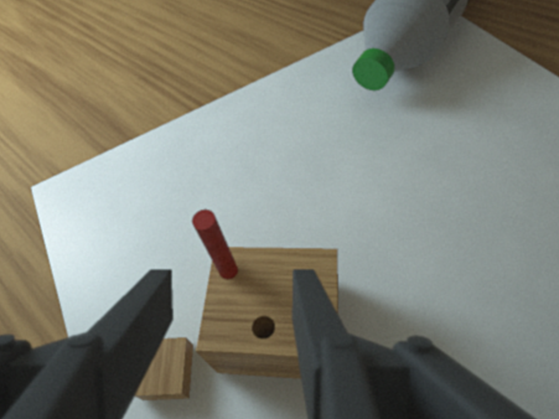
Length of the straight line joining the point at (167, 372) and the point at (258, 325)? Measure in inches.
2.5 inches
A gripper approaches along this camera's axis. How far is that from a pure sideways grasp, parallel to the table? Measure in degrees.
56°
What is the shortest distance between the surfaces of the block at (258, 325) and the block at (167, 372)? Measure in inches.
0.6 inches
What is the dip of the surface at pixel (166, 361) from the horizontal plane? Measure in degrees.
0°
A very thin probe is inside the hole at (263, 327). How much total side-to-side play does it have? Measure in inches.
0.5 inches
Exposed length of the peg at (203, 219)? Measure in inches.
2.1 inches
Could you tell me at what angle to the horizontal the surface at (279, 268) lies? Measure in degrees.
0°
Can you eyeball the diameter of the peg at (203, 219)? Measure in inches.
0.4 inches
